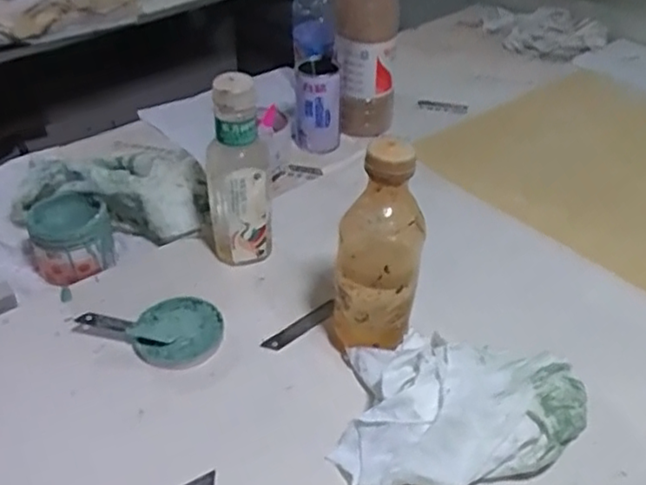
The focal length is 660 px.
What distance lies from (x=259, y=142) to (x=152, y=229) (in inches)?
6.83

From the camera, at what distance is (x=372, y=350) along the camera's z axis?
58.8 centimetres

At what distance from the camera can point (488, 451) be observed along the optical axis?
504 mm

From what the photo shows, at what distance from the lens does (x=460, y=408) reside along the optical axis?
509mm

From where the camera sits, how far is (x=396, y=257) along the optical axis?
53.6 centimetres

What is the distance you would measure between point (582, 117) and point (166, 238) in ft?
2.130

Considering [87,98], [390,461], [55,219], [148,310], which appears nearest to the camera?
[390,461]

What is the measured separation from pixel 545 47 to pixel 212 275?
81.5 centimetres

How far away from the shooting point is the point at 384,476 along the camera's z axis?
0.506 metres

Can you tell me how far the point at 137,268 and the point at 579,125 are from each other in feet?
2.198

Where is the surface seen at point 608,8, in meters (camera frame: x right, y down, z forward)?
(0.526, -0.432, 1.215)

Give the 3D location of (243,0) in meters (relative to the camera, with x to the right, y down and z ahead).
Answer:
(-0.210, -0.640, 1.743)

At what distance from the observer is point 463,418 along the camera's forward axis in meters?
0.509

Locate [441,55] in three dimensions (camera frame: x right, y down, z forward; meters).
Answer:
(0.234, -0.369, 1.298)

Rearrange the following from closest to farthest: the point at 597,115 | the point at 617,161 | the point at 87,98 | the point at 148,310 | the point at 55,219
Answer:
the point at 148,310 → the point at 55,219 → the point at 617,161 → the point at 597,115 → the point at 87,98

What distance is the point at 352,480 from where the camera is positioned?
50.3cm

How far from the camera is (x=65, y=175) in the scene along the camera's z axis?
729 mm

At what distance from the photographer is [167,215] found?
2.388 feet

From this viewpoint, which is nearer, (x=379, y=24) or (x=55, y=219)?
(x=55, y=219)

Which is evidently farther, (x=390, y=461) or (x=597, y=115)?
(x=597, y=115)

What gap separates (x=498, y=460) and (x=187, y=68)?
1756 millimetres

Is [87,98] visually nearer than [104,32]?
No

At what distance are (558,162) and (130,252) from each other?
574 millimetres
